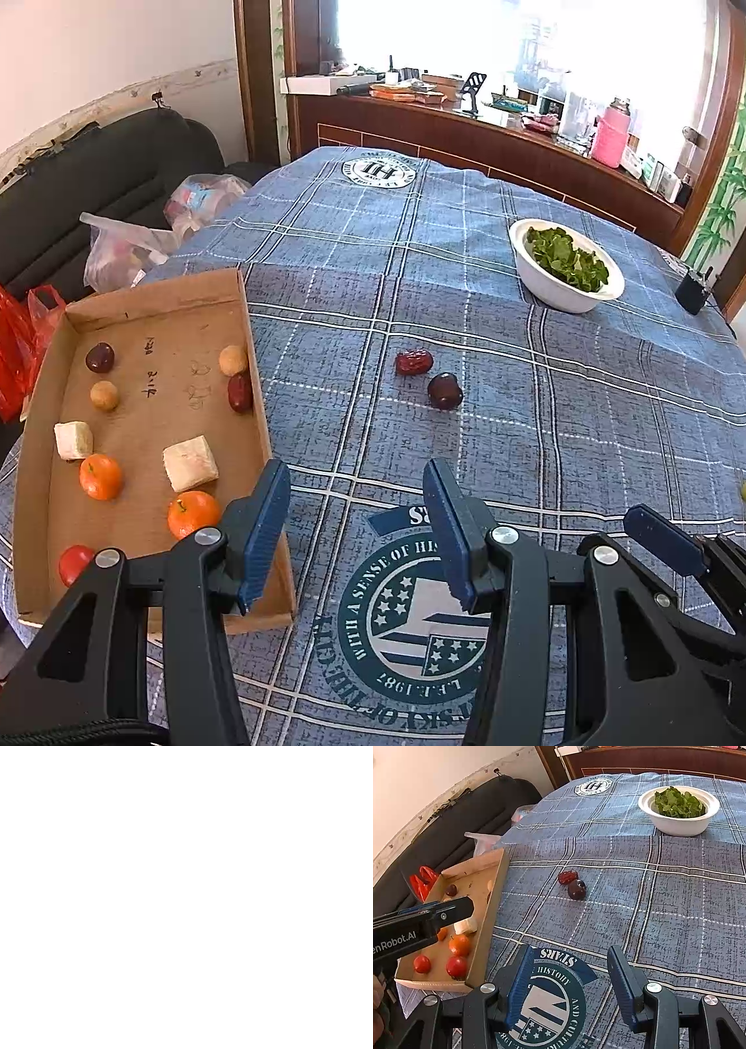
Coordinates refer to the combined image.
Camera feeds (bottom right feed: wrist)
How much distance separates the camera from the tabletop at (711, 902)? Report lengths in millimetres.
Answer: About 194 mm.
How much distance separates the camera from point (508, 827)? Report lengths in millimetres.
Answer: About 1186 mm.
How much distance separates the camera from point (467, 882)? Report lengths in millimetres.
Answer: About 440 mm.
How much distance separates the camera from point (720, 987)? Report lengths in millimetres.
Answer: About 131 mm.
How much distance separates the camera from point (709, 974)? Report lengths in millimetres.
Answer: About 145 mm.
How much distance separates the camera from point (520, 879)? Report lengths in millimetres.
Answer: About 376 mm.
